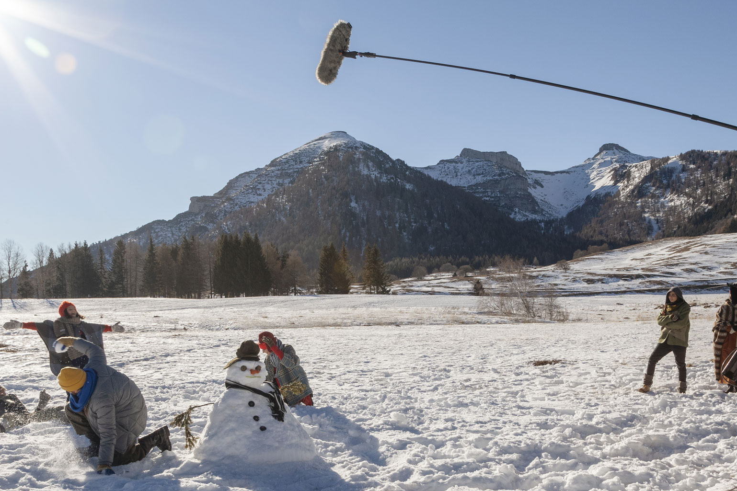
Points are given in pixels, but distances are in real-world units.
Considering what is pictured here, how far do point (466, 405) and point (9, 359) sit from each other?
12979mm

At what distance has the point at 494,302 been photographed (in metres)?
47.9

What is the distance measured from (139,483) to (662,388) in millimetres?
9293

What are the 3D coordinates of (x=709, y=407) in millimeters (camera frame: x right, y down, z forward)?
(5453, 2598, 9076)

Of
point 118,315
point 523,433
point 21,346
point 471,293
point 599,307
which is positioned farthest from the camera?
point 471,293

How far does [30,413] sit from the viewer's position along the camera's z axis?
8892 mm

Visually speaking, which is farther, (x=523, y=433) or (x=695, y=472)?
(x=523, y=433)

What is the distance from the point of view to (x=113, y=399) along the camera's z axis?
263 inches

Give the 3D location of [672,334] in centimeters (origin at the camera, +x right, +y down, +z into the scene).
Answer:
(562, 165, 1067)

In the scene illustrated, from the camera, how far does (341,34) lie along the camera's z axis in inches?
225

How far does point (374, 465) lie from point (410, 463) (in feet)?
1.41

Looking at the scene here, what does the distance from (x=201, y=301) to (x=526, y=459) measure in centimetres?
5650

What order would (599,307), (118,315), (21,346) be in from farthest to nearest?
(599,307) > (118,315) > (21,346)

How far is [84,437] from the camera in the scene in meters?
7.31

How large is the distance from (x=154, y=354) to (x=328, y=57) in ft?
51.0

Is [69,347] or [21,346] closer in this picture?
[69,347]

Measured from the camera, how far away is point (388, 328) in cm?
3238

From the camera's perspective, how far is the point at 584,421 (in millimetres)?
8391

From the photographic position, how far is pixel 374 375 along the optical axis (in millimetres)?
13839

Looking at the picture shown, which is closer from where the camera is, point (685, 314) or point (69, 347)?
point (69, 347)

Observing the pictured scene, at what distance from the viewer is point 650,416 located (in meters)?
8.70

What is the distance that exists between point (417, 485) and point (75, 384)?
3.83 m

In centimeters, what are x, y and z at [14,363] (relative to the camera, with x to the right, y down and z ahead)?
(-894, 306, 1547)
